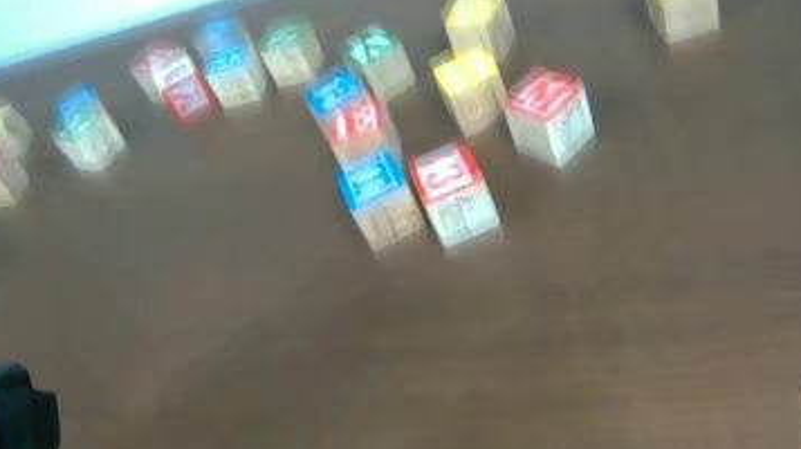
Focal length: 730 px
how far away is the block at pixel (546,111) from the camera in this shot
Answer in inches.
13.9 inches

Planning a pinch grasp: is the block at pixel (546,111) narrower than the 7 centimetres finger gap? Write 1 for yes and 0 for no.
1

